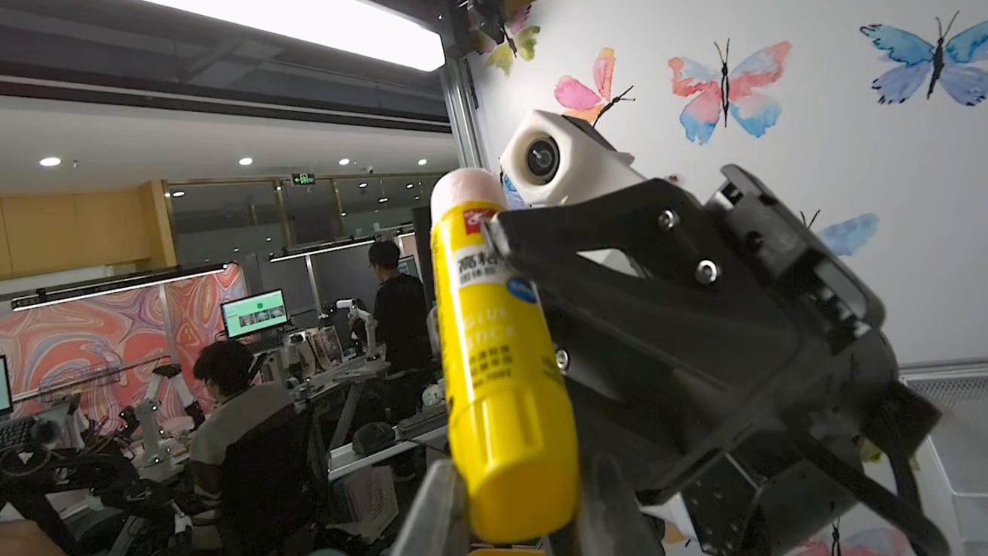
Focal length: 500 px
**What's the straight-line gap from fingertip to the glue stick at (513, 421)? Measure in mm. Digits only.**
15

